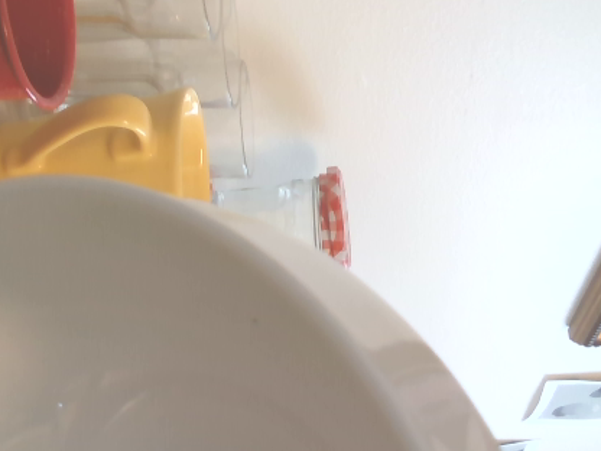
Prompt: How far into the scene is the surface at (x=272, y=201), counting from the camera?
Response: 66.4 centimeters

Prompt: please estimate depth for the surface at (x=512, y=388)
Response: 102.0 centimeters

Prompt: How far from the camera would you say the surface at (x=376, y=262) is?
Response: 82.5 centimeters

